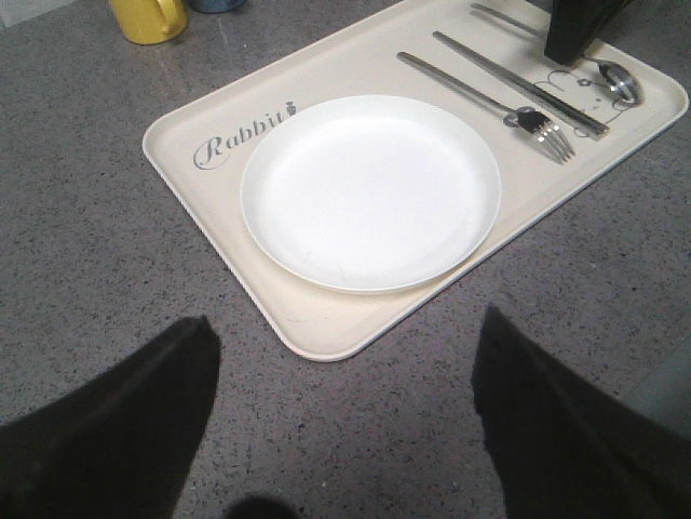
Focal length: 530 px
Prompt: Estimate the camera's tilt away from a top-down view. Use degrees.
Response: 34

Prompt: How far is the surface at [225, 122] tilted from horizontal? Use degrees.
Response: 1

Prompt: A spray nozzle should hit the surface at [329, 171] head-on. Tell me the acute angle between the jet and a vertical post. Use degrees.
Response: 1

